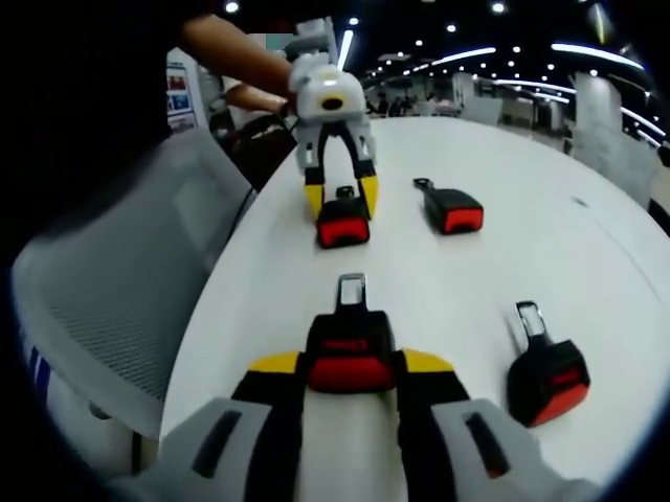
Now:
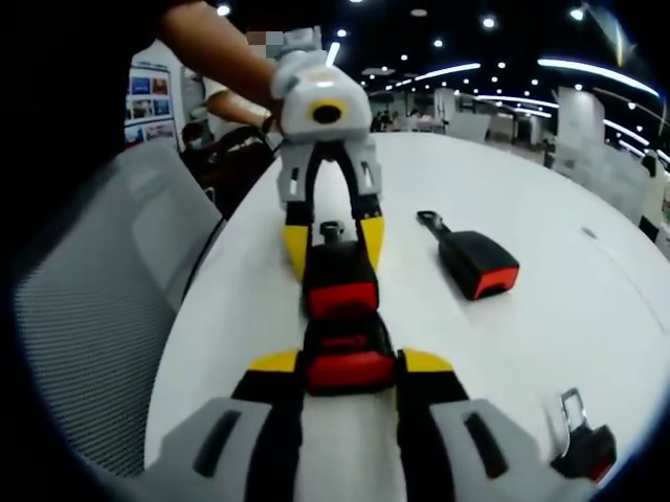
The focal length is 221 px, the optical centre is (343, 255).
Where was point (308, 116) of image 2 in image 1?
[317, 105]
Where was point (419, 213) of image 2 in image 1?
[415, 180]
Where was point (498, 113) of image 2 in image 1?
[518, 98]
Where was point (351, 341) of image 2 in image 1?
moved
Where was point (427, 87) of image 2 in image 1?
[445, 71]
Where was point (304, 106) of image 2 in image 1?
[313, 98]
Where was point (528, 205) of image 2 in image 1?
[522, 177]
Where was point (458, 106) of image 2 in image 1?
[477, 90]
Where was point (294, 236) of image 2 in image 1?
[311, 192]
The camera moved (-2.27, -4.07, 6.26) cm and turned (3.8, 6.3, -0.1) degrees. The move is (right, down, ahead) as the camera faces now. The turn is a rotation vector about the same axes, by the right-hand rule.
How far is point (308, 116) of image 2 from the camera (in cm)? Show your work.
Match in image 1: (317, 105)
Lens distortion: too large to triangulate
Depth: about 14.5 cm
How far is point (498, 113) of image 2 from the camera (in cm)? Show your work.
Match in image 1: (518, 98)
Lens distortion: too large to triangulate
Depth: about 368.2 cm
